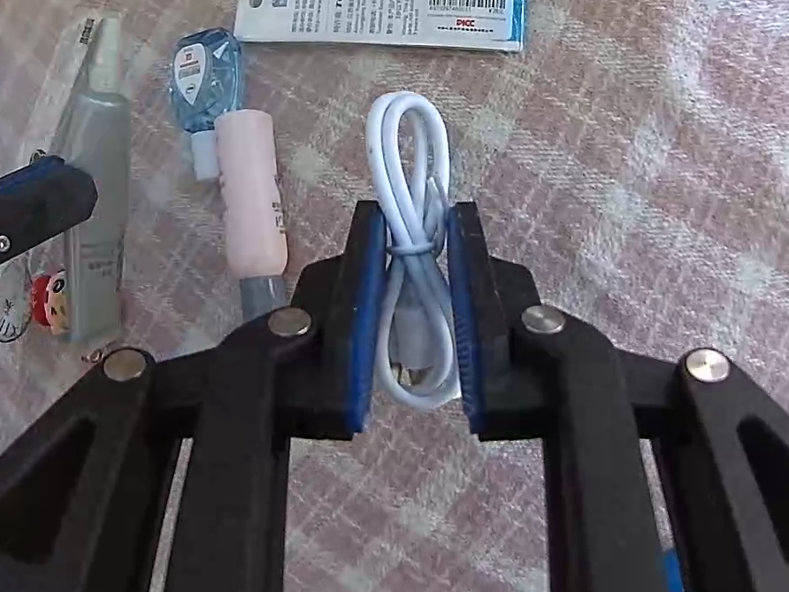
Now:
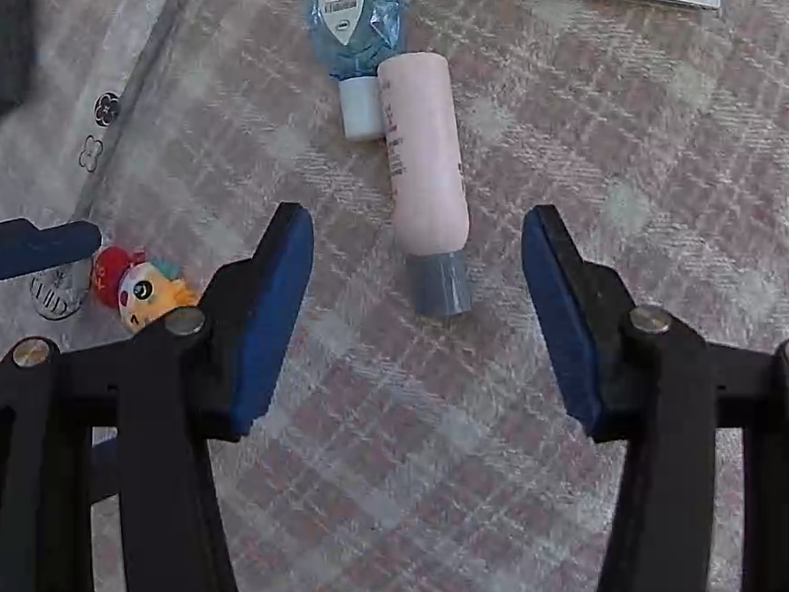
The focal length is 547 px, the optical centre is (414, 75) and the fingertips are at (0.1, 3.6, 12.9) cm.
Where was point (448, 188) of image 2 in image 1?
[264, 223]
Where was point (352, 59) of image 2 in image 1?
[200, 116]
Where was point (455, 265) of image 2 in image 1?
[274, 287]
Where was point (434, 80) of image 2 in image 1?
[253, 133]
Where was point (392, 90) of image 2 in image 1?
[220, 142]
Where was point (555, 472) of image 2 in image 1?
[380, 476]
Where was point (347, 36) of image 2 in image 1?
[193, 98]
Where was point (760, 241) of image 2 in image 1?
[560, 273]
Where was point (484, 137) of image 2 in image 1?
[305, 180]
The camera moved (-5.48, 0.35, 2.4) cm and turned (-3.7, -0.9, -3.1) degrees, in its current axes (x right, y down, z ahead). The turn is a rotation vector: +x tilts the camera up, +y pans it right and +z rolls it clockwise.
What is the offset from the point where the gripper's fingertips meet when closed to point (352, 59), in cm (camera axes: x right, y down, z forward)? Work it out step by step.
In image 1: (200, 116)
Lens distortion: too large to triangulate
Depth ≈ 15.7 cm
Right of the camera = (x - centre x) × depth / focal length = (352 - 414) × 15.7 / 547 = -1.8 cm
Down from the camera = (y - centre y) × depth / focal length = (59 - 75) × 15.7 / 547 = -0.5 cm
From the fingertips = (right, down, depth) - fingertips = (-1.8, -0.5, 15.7) - (0.1, 3.6, 12.9) = (-1.9, -4.1, 2.8) cm
Is that point where the fingertips would close? no
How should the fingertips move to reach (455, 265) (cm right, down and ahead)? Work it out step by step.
In image 1: (274, 287)
Lens distortion: too large to triangulate
Depth ≈ 13.4 cm
Right of the camera ≈ 1.1 cm
Down from the camera ≈ 4.9 cm
From the fingertips = (right, down, depth) - fingertips = (1.1, 4.9, 13.4) - (0.1, 3.6, 12.9) = (1.0, 1.3, 0.5) cm
Is that point where the fingertips would close? maybe
